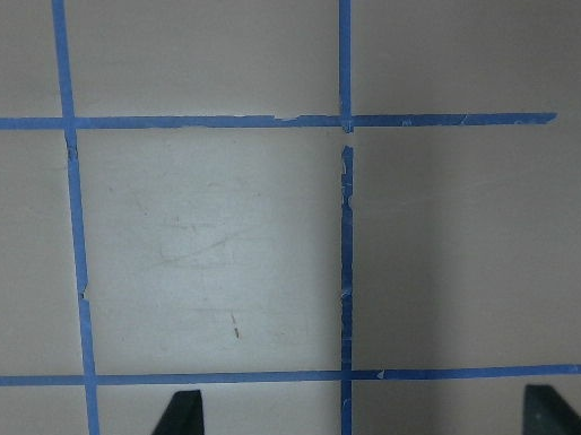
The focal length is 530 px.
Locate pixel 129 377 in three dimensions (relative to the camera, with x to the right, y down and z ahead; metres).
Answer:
(-0.152, 0.152, 0.516)

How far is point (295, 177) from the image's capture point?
47.0 cm

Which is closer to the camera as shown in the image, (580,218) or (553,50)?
(553,50)

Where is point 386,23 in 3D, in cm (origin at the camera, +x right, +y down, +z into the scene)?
(8.0, -16.4, 43.9)

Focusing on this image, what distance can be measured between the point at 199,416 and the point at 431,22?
396mm

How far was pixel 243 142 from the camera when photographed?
0.465m

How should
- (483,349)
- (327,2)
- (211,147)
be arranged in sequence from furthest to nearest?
(483,349), (211,147), (327,2)

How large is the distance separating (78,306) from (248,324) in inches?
6.16

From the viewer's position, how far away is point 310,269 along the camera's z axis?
1.601ft

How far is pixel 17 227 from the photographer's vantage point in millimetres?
488

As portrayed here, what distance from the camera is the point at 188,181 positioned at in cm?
47.4

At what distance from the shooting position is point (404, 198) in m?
0.471

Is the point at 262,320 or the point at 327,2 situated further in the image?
the point at 262,320

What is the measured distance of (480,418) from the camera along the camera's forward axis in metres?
0.514

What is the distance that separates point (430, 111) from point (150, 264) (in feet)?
0.938

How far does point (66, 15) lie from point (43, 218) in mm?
176

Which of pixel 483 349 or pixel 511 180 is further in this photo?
pixel 483 349

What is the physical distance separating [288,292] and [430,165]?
0.173 m

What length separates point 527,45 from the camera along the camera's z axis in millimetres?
438

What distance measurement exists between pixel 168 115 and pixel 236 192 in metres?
0.088

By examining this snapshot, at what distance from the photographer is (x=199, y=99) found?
458mm

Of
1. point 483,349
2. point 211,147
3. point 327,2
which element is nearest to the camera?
point 327,2

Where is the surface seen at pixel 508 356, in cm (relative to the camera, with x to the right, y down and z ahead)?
(20.9, 13.4, 49.9)
